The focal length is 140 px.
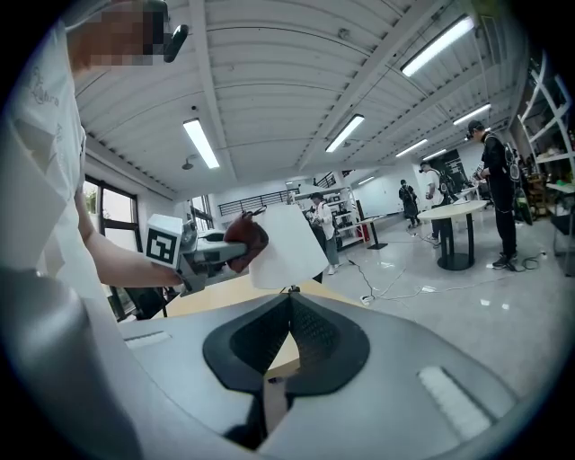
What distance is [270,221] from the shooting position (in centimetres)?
30.0

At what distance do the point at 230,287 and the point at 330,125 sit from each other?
3.05m

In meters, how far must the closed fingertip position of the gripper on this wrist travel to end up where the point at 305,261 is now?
0.18

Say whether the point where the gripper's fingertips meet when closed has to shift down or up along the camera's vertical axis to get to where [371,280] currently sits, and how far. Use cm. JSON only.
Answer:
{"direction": "down", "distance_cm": 73.4}

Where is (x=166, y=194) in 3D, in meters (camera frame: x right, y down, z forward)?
(-3.404, -0.956, 2.943)

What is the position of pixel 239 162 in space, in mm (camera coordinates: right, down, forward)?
(-1268, -1697, 3127)

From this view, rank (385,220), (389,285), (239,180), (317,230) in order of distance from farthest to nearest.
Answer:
(385,220) > (239,180) > (389,285) > (317,230)

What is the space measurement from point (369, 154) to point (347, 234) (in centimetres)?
311.0

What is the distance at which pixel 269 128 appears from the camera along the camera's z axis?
225.4 centimetres

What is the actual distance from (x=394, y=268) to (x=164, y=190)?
549.8cm

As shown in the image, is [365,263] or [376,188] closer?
[365,263]

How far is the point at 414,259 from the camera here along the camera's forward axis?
71.88 inches

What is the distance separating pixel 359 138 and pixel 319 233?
3.94m

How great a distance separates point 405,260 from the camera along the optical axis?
1909 mm

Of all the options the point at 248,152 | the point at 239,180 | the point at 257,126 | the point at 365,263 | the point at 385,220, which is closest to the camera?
the point at 257,126

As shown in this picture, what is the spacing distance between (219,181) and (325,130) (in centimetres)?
320.1

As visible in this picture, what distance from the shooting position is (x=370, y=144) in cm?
351.0

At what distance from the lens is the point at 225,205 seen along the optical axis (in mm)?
4200

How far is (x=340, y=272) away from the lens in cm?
247.2

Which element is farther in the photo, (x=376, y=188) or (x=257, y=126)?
(x=376, y=188)

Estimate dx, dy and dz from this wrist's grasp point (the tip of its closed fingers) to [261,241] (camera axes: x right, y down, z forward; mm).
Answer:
(-48, -29, 158)

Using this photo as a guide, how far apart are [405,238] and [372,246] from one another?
940 mm

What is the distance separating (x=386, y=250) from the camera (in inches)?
107.07

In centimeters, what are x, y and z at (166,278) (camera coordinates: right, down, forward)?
(-21.7, 8.7, 18.4)

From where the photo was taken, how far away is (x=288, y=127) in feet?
7.66

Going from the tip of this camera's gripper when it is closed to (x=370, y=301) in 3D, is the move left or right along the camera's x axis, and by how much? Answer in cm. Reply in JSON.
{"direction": "right", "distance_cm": 97.1}

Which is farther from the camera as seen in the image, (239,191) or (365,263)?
(239,191)
